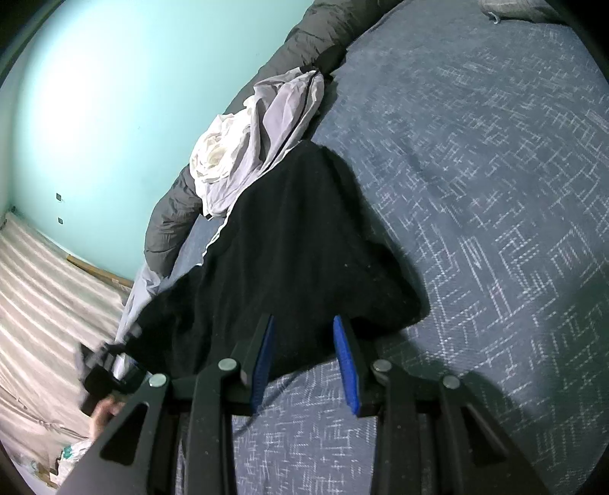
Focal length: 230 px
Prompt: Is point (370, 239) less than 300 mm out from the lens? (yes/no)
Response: yes

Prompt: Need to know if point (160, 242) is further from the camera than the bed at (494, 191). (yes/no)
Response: yes

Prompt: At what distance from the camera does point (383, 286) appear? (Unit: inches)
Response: about 4.5 in

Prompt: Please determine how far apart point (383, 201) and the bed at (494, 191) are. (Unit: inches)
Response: about 3.6 in

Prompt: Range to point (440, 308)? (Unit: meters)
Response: about 0.104 m

